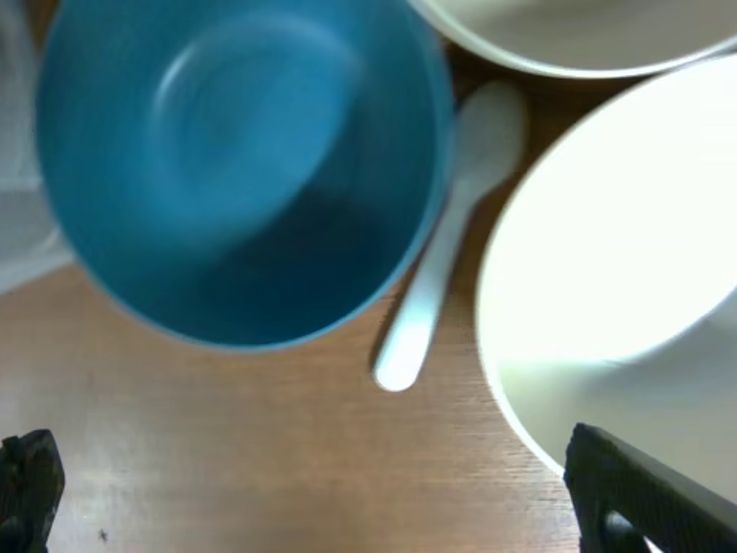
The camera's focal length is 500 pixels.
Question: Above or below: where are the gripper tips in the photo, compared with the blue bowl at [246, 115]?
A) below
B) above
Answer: A

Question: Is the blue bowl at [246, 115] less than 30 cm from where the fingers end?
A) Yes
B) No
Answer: A

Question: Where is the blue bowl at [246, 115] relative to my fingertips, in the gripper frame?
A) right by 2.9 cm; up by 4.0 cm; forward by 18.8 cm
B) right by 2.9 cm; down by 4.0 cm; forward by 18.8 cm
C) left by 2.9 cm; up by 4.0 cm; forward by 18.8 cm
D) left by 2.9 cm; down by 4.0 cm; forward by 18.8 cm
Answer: C

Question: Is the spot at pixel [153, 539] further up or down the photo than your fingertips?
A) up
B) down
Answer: B

